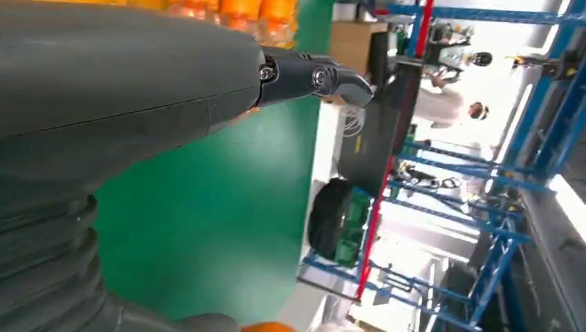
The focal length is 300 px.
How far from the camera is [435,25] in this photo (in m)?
3.312

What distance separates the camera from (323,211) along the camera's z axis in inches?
39.28

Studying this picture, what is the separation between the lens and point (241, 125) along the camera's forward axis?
0.511 meters

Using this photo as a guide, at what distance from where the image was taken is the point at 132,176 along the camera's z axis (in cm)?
34.2
